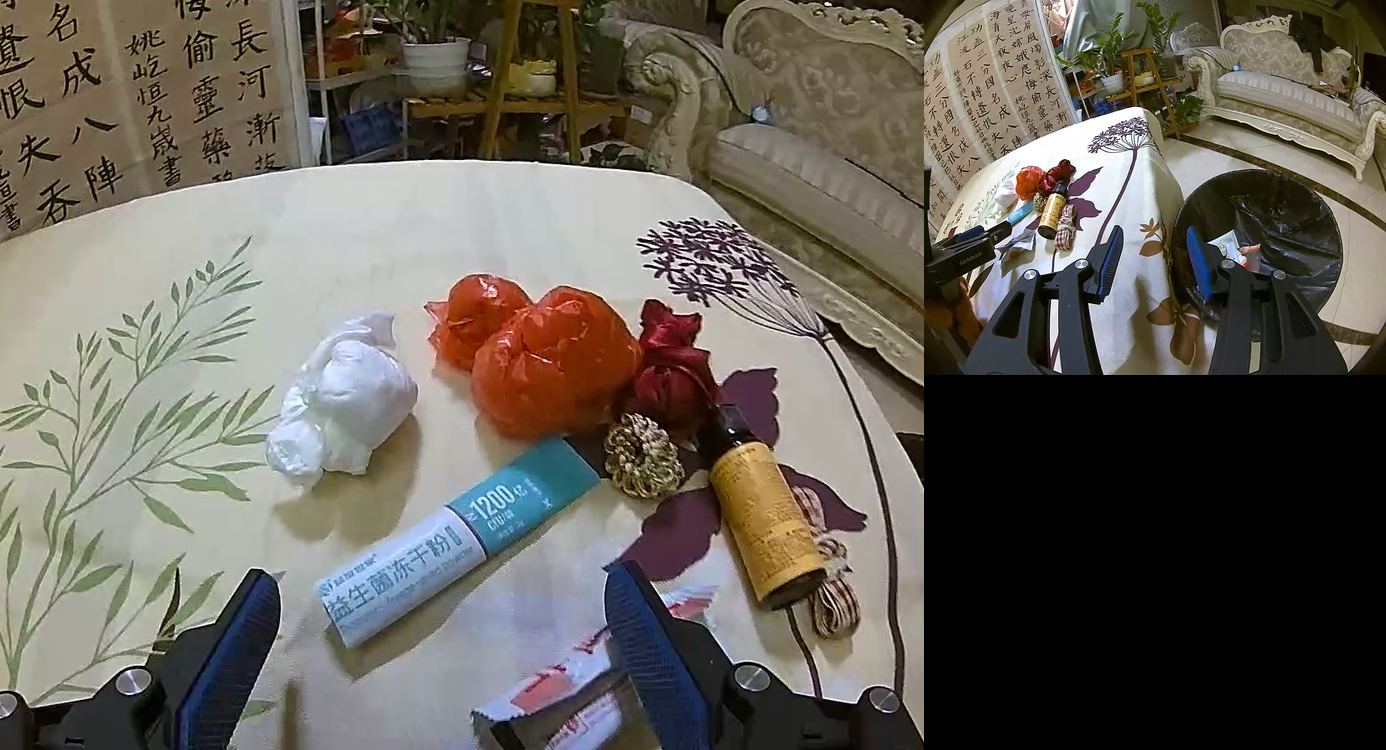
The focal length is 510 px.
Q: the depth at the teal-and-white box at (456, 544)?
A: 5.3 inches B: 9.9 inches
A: A
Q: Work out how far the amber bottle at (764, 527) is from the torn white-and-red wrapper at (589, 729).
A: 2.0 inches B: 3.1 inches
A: B
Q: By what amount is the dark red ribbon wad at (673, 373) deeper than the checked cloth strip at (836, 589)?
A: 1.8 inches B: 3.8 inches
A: A
